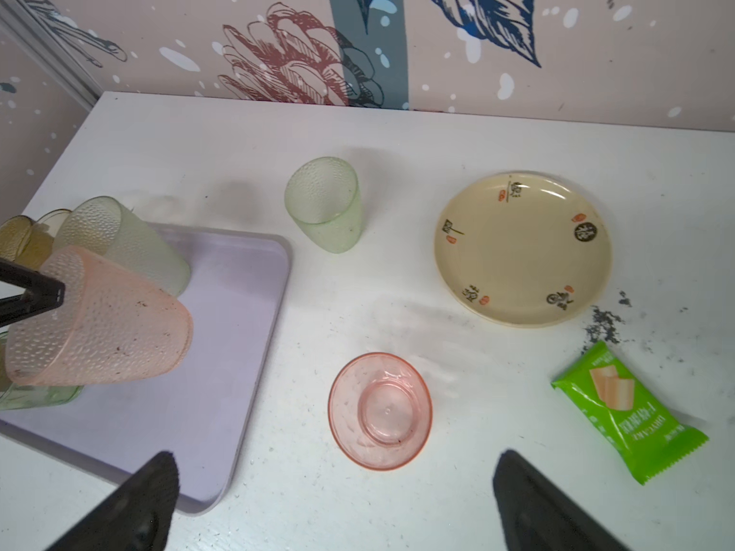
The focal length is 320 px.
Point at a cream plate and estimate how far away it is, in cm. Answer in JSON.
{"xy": [522, 242], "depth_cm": 31.8}
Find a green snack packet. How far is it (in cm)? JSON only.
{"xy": [634, 421], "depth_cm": 23.6}
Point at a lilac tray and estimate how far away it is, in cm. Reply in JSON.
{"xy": [183, 411], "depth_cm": 34.3}
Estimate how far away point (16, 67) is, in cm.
55.2
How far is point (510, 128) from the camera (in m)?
0.372
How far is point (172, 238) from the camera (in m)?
0.436
